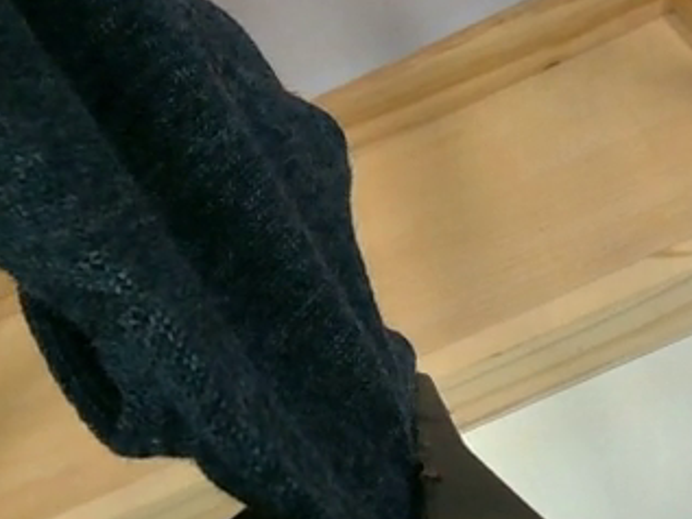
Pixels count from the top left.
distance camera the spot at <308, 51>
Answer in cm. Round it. Approximately 63 cm
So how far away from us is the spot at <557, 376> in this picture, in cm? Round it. Approximately 41 cm
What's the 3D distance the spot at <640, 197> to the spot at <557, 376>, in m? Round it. Approximately 0.12 m
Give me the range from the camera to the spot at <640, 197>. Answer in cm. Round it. Approximately 46 cm
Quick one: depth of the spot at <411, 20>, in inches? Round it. Approximately 25 in
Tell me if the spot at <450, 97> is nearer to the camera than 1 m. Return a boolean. True
